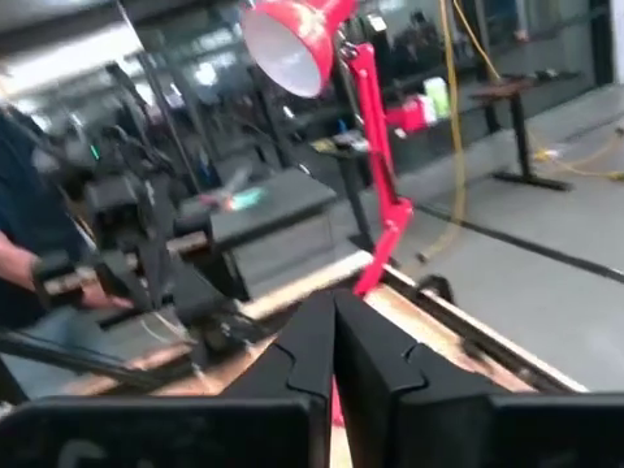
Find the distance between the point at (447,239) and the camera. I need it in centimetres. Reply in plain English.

The point at (447,239) is at a depth of 289.5 centimetres.

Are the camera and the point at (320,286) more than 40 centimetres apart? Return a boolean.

True

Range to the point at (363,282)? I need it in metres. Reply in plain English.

Looking through the camera, the point at (363,282) is about 0.641 metres away.

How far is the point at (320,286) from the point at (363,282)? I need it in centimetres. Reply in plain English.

Measured in 3D, the distance from the point at (320,286) to the point at (363,282) is 31.8 centimetres.

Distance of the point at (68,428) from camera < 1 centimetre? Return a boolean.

False

